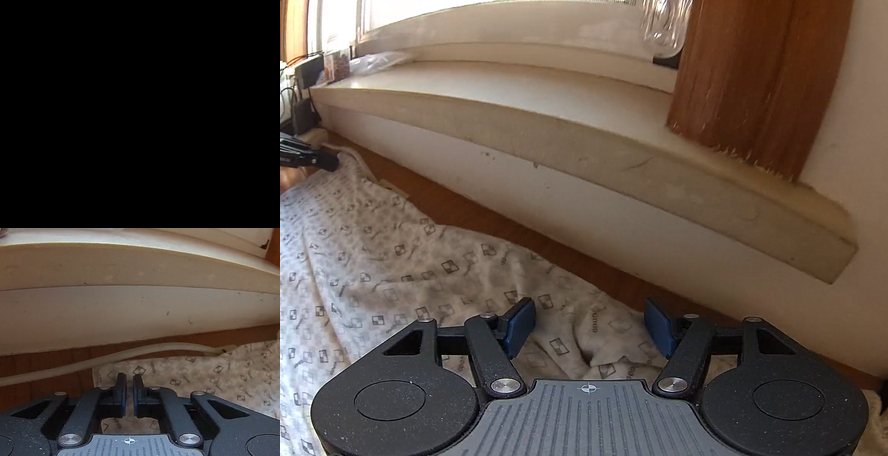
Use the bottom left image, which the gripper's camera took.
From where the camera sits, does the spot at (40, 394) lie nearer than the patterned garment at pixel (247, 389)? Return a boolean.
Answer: true
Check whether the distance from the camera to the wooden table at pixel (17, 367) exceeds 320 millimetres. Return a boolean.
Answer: false
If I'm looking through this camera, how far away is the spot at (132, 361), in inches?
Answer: 7.4 inches
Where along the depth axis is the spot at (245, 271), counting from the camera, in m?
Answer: 0.180 metres
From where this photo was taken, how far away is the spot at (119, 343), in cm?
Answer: 21.8 centimetres
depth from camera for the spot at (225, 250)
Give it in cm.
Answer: 24.0 centimetres
